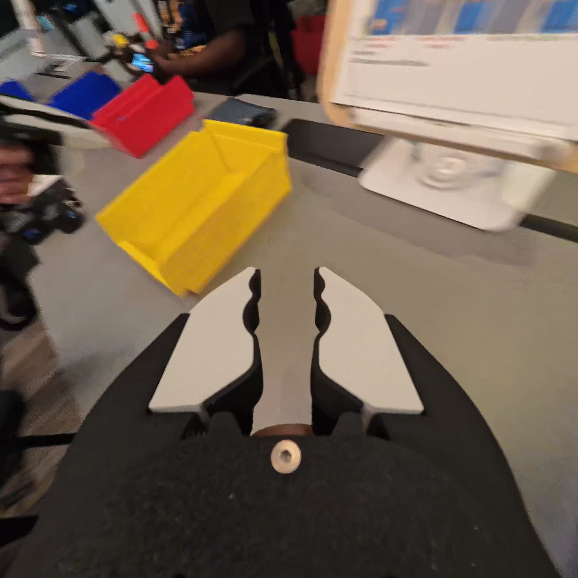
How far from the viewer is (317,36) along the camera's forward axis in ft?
6.350

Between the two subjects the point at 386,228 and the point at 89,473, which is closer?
the point at 89,473

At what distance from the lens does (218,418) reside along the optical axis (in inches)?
2.31

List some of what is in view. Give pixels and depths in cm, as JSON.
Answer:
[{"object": "person", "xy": [219, 47], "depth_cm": 92.6}, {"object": "framed board", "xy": [453, 62], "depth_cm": 22.8}, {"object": "red box", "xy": [147, 115], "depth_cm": 73.6}, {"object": "yellow box", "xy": [200, 203], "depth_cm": 52.2}]

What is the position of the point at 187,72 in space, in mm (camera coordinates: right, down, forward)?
(-403, -857, 961)

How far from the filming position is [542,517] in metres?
0.195

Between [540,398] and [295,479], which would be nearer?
[295,479]

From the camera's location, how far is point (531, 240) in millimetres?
298

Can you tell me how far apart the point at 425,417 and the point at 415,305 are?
270 millimetres

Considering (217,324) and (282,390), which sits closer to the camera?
(217,324)

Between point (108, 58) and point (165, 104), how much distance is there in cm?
306.4

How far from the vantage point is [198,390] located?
0.216ft

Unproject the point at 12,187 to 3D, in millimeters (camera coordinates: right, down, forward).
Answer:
(-331, -122, 290)

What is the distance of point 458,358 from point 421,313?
0.059 meters

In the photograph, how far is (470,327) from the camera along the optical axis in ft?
0.894

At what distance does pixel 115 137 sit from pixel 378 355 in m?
0.968

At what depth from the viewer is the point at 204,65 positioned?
95.1 cm

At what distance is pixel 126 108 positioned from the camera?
2.763ft
